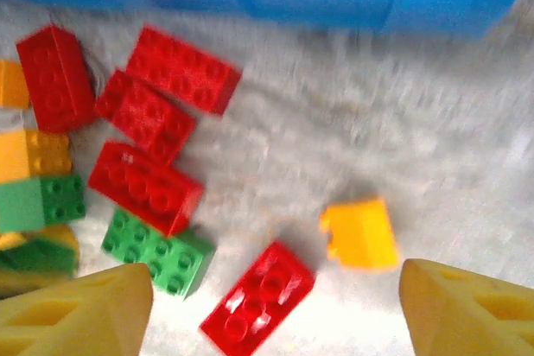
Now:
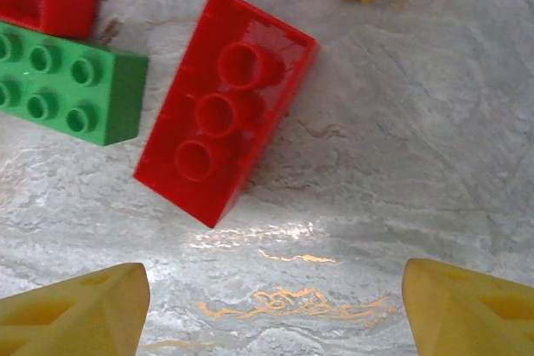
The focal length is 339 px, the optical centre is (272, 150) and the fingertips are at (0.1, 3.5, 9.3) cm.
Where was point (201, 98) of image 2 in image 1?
[247, 297]
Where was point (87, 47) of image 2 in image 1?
[188, 245]
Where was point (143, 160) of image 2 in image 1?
[207, 321]
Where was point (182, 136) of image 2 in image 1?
[232, 312]
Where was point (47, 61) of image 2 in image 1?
[166, 252]
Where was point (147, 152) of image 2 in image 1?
[209, 317]
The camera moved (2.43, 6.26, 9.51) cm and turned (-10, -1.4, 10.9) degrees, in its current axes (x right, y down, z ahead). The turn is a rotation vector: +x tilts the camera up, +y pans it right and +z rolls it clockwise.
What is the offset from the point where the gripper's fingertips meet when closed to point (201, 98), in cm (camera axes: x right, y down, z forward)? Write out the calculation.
Match in image 1: (247, 297)
Lens distortion: small
Without the rotation = (247, 297) rotated by (10, 1.4, -10.9) degrees = (278, 232)
Disparity in y = 232 − 98 = 134 px
Pixels from centre = 232 − 150 = 82 px
Depth = (focal length × move down − pixels from centre × move ahead) ÷ disparity = (339 × 6.26 − 82 × 9.51) ÷ 134 = (2122.14 − 779.82) ÷ 134 = 1342.32 ÷ 134 = 10.0 cm
Right of the camera = (x − centre x) × depth ÷ focal length = (201 − 272) × 10.0 ÷ 339 = -2.1 cm
Down from the camera = (y − centre y) × depth ÷ focal length = (98 − 150) × 10.0 ÷ 339 = -1.5 cm
From the fingertips = (right, down, depth) − fingertips = (-2.1, -1.5, 10.0) − (0.1, 3.5, 9.3) = (-2.2, -5.0, 0.7) cm
Between the fingers? no
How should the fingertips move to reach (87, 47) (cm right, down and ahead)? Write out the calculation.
Match in image 1: (188, 245)
Lens distortion: small
Without the rotation = (188, 245) rotated by (10, 1.4, -10.9) degrees = (213, 196)
Disparity in y = 196 − 47 = 149 px
Pixels from centre = 196 − 150 = 46 px
Depth = (focal length × move down − pixels from centre × move ahead) ÷ disparity = (339 × 6.26 − 46 × 9.51) ÷ 149 = (2122.14 − 437.46) ÷ 149 = 1684.68 ÷ 149 = 11.3 cm
Right of the camera = (x − centre x) × depth ÷ focal length = (87 − 272) × 11.3 ÷ 339 = -6.2 cm
Down from the camera = (y − centre y) × depth ÷ focal length = (47 − 150) × 11.3 ÷ 339 = -3.4 cm
From the fingertips = (right, down, depth) − fingertips = (-6.2, -3.4, 11.3) − (0.1, 3.5, 9.3) = (-6.3, -6.9, 2.0) cm
Between the fingers? no
